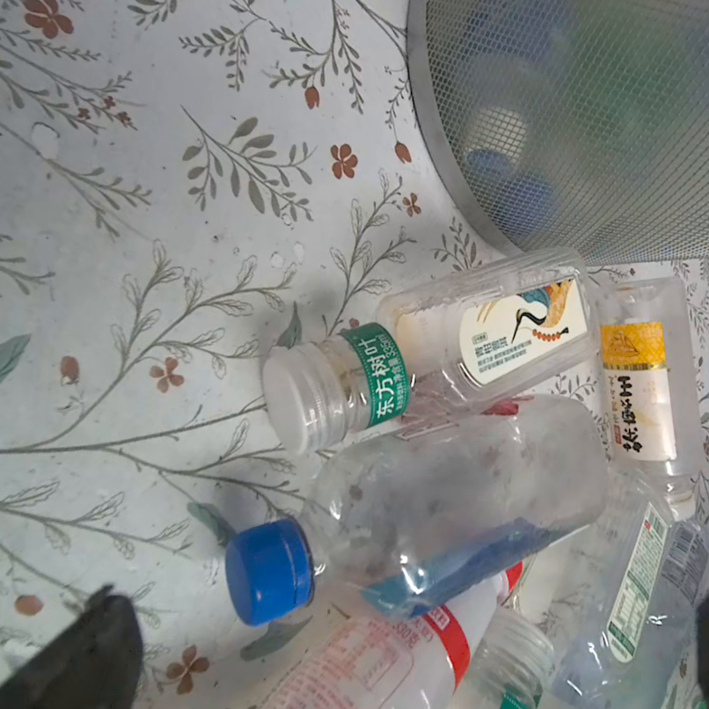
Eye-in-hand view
If a tool must reach the blue cap near <267, 556> from the side not facing the blue-capped bottle near <437, 505>, is that right or left, from the camera's view? -> left
Suppose the blue-capped bottle near <437, 505> stays put and the blue cap near <267, 556> gets nudged away from it. Seen from the camera, does the blue cap near <267, 556> slide left or right? -> left
